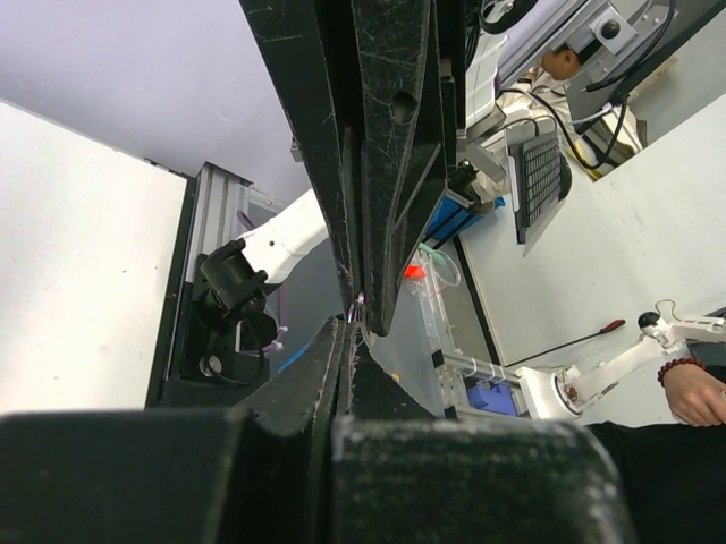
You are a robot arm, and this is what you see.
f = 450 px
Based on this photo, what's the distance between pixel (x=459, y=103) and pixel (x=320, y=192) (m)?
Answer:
0.075 m or so.
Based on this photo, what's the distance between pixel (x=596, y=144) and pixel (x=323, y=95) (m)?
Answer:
2.749 m or so.
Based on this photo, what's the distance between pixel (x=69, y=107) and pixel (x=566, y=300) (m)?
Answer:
2.306 m or so.
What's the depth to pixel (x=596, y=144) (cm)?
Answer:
Around 245.6 cm.
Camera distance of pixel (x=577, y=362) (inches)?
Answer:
It's about 87.4 in away.
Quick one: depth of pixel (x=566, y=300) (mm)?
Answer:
It's about 2349 mm away.
